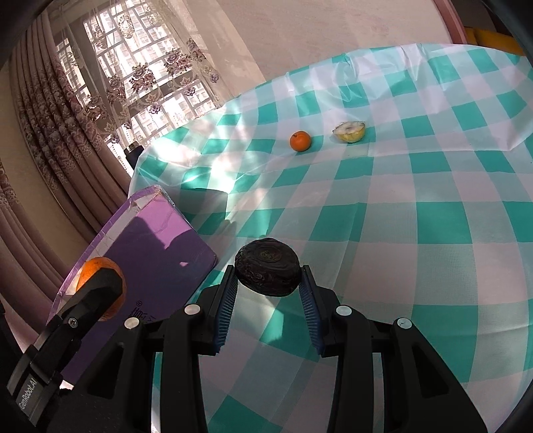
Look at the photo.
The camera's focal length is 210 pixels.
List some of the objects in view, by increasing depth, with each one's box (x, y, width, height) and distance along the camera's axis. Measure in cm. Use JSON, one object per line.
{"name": "purple box", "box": [49, 186, 168, 198], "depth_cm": 20.4}
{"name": "yellow cut fruit", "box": [332, 121, 33, 22], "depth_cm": 31.7}

